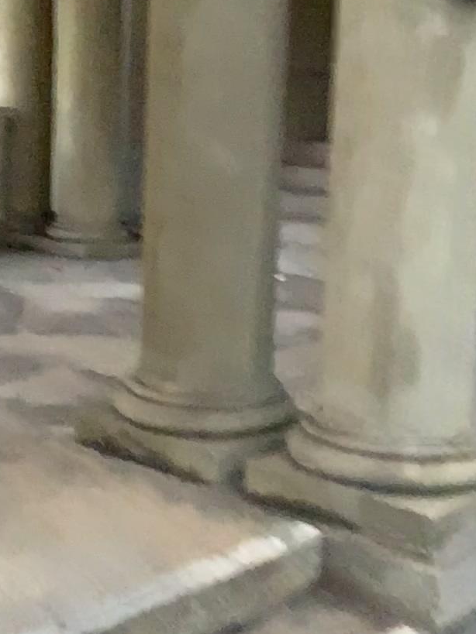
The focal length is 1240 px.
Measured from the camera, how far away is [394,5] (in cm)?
309

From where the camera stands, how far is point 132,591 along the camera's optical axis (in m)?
2.79

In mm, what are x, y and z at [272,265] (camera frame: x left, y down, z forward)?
(-102, -151, 3674)

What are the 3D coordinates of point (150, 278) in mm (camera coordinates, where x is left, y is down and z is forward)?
(260, -116, 3657)

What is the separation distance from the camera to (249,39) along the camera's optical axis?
3493 millimetres

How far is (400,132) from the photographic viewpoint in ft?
10.3

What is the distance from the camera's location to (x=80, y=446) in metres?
3.84

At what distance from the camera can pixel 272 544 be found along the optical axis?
3.17 m

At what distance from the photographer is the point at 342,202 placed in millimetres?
3208

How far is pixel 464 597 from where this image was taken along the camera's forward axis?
3.13 meters

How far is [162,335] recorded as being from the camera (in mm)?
3694
